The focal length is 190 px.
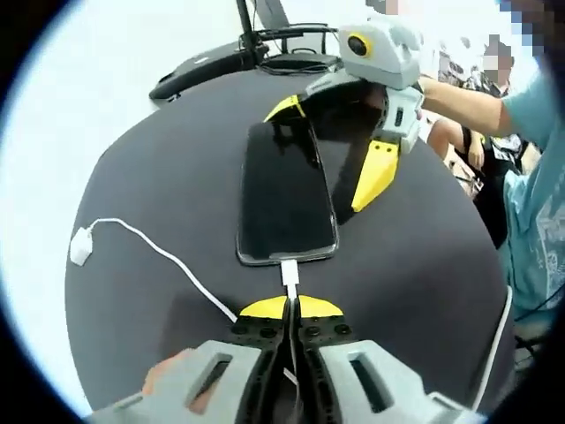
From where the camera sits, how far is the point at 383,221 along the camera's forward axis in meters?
0.136

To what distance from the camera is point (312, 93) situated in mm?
180

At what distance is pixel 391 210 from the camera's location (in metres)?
0.139

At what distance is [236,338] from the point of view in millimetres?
62

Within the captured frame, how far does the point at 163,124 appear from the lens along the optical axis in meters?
0.301

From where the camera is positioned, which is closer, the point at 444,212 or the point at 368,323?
the point at 368,323

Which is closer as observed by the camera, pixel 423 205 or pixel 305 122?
pixel 423 205

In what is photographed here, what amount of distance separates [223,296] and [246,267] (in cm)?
2.9

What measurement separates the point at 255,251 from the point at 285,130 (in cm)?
13.5

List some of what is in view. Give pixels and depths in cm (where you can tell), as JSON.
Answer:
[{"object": "round black table", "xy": [159, 177], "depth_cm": 20.9}, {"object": "small white charger", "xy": [80, 246]}, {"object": "white cable", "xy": [189, 274]}, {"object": "black phone", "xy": [287, 190], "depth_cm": 15.5}]

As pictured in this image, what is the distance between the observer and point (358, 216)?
0.464 feet

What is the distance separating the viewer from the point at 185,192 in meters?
0.183

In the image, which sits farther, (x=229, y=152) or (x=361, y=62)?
(x=229, y=152)

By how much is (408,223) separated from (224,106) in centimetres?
32.1

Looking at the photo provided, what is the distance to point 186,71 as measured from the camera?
673mm

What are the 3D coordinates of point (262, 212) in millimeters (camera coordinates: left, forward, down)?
(18, 148, 0)

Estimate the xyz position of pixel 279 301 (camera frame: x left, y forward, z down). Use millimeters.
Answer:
(4, 97, 50)

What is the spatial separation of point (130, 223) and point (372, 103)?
1.088ft
